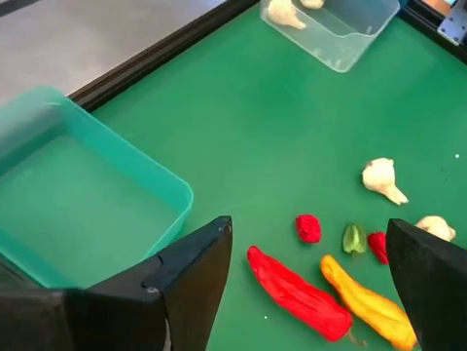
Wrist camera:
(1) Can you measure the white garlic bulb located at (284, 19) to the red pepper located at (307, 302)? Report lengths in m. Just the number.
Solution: 0.414
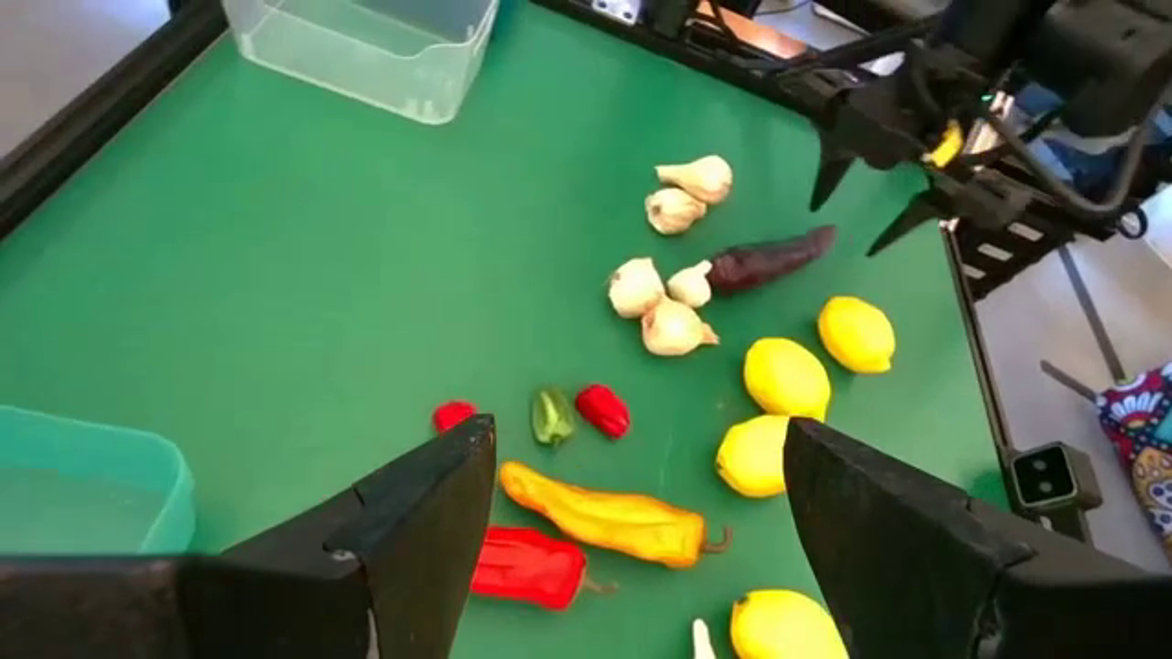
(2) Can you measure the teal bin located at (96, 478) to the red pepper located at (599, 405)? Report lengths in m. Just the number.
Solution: 0.266
